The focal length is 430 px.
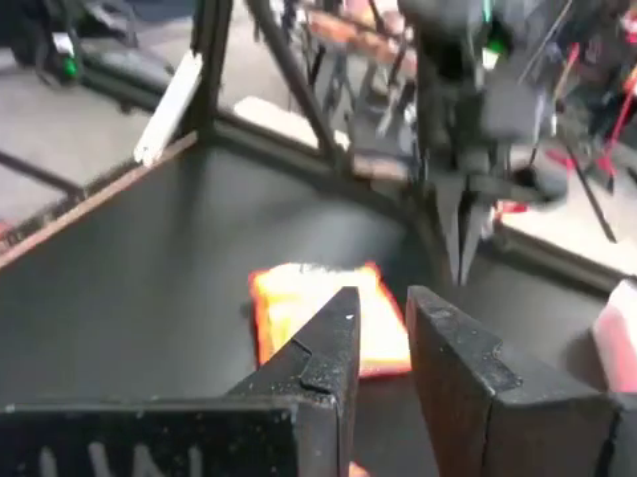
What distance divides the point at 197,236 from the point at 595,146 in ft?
14.808

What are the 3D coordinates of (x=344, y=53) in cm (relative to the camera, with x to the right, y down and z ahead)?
(9.4, -65.4, 151.2)

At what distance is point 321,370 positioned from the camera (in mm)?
65

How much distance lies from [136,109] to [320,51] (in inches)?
42.96

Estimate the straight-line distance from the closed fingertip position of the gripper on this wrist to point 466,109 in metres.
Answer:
0.240

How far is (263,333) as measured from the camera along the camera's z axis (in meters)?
0.353

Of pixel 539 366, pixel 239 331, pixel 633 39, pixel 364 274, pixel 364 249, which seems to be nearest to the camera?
pixel 539 366

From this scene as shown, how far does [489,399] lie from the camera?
5.9 centimetres

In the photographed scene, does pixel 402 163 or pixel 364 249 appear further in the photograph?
pixel 364 249

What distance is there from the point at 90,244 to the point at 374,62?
1.298m

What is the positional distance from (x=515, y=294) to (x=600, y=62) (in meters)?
3.509

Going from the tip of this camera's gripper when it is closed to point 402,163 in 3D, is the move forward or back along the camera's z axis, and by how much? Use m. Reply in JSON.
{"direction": "forward", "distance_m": 0.211}

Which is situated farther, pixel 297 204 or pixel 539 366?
pixel 297 204

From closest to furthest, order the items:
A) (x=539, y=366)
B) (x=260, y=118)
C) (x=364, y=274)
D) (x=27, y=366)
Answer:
(x=539, y=366)
(x=27, y=366)
(x=364, y=274)
(x=260, y=118)

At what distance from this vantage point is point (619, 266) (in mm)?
624

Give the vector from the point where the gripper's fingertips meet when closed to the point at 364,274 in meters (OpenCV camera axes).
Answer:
(0.028, 0.019, 0.330)

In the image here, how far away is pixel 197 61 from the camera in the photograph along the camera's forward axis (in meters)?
0.551

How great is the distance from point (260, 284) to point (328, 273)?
73 mm

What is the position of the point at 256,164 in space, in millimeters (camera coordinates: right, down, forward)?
(-82, -99, 590)

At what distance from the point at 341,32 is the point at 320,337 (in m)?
1.568

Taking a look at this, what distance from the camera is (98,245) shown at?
403 millimetres

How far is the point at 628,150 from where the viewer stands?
12.936 feet

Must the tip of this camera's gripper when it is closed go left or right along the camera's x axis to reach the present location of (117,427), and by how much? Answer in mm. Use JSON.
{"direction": "left", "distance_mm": 35}

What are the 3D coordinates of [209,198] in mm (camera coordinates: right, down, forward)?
(-124, -47, 505)

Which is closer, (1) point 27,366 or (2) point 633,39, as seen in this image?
(1) point 27,366

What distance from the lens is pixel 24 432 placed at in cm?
3.6

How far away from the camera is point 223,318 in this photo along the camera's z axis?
37.6cm
